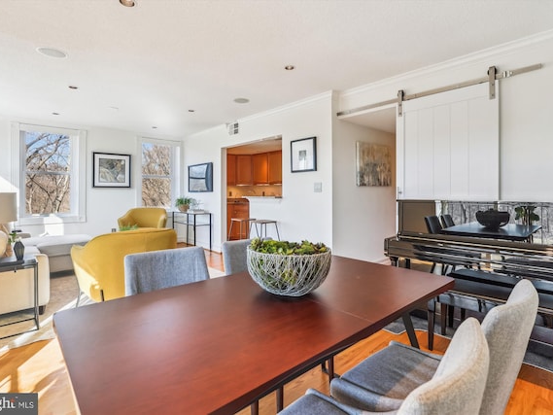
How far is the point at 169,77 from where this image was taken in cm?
354

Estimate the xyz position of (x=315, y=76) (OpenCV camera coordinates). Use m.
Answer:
(0.43, -1.46, 3.52)

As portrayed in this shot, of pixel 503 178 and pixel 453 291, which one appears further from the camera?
pixel 503 178

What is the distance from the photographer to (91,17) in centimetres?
237

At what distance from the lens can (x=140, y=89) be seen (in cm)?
398

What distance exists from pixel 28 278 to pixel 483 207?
403cm

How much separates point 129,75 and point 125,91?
0.66 meters

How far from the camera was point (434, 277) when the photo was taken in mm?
1557

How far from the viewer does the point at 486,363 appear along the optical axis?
0.57m

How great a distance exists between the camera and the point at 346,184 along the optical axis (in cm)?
428

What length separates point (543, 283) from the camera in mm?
2150

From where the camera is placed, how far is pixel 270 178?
25.7 ft

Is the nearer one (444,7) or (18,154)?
(444,7)

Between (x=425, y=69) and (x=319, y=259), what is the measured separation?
3.02 m

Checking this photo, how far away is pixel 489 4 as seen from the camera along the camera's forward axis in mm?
2189

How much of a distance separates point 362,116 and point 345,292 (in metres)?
3.20

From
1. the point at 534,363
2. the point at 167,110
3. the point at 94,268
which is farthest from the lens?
the point at 167,110

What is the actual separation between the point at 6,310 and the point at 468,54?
15.7 feet

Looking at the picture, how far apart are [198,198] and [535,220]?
572 cm

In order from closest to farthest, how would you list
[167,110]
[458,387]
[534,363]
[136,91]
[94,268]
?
[458,387] → [534,363] → [94,268] → [136,91] → [167,110]

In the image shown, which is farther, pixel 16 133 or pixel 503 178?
pixel 16 133

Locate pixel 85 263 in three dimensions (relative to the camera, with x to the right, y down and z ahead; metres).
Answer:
(-1.54, 0.46, 2.59)

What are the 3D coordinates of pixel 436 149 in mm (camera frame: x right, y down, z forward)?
(1672, -607, 3274)
